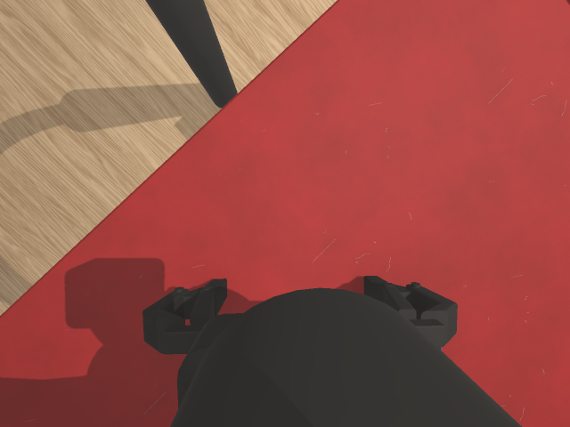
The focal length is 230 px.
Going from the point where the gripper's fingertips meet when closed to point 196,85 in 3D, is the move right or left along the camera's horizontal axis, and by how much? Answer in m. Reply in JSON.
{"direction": "left", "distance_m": 0.308}

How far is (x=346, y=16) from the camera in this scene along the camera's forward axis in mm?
144

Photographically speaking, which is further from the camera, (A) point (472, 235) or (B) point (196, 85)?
(B) point (196, 85)

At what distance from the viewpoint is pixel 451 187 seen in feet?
0.510

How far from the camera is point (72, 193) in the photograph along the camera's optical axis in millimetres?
805

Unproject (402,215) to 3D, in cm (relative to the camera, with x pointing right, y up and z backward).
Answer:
(7.8, -0.1, -15.6)

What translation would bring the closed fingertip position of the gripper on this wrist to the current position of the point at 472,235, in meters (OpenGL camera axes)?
(0.120, 0.033, -0.007)

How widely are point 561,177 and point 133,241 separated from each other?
0.288m

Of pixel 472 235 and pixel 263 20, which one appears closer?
pixel 472 235

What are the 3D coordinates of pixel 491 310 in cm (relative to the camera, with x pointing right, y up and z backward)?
(14.5, -6.8, -16.4)

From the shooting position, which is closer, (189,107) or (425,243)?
(425,243)

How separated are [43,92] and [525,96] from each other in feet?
3.897

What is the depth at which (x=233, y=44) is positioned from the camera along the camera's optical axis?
2.581 feet

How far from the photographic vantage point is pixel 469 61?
14.9 cm

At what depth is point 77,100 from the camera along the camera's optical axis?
0.781 metres

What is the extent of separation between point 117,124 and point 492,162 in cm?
98.9

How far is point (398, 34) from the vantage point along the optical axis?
14.6 cm

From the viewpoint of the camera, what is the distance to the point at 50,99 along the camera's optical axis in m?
0.777

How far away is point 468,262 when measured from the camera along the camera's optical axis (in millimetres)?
160

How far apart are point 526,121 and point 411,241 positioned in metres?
0.109

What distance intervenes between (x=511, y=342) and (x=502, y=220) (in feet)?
0.293

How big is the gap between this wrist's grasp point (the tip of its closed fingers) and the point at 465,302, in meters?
0.120

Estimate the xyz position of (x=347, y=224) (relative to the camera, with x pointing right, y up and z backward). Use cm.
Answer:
(4.2, -0.7, -15.4)

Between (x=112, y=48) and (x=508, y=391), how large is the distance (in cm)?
116.4
